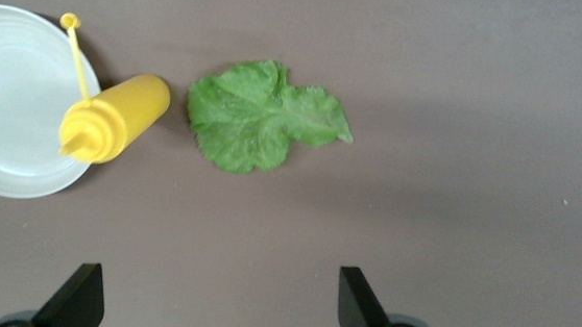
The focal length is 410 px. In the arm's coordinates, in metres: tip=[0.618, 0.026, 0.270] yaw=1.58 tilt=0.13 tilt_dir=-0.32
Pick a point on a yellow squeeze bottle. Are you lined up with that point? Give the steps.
Yellow squeeze bottle: at (100, 124)
Where the gripper would land: (247, 128)
Error right in the image ≈ -0.095 m
Error up in the image ≈ 0.036 m
Image right, in the arm's axes = (cos(yaw), sin(yaw)) = (cos(1.58), sin(1.58)) = (-0.009, 1.000)
Image up, in the arm's axes = (-sin(yaw), cos(yaw)) = (-1.000, -0.009)
Move = error right × image right + error up × image up = -0.095 × (-0.009, 1.000) + 0.036 × (-1.000, -0.009) = (-0.035, -0.095) m
Goal = tip + move = (0.618, 0.026) + (-0.035, -0.095) = (0.583, -0.069) m
Length of the move = √((-0.035)² + (-0.095)²) = 0.101 m
Lined up (within 0.02 m)? 0.101 ≥ 0.02, so no
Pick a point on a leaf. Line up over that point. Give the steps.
Leaf: at (246, 116)
Where the gripper would land: (247, 128)
Error right in the image ≈ -0.001 m
Error up in the image ≈ 0.013 m
Image right, in the arm's axes = (cos(yaw), sin(yaw)) = (cos(1.58), sin(1.58)) = (-0.009, 1.000)
Image up, in the arm's axes = (-sin(yaw), cos(yaw)) = (-1.000, -0.009)
Move = error right × image right + error up × image up = -0.001 × (-0.009, 1.000) + 0.013 × (-1.000, -0.009) = (-0.013, -0.001) m
Goal = tip + move = (0.618, 0.026) + (-0.013, -0.001) = (0.605, 0.025) m
Length of the move = √((-0.013)² + (-0.001)²) = 0.013 m
Already lined up (within 0.02 m)? 0.013 < 0.02, so yes
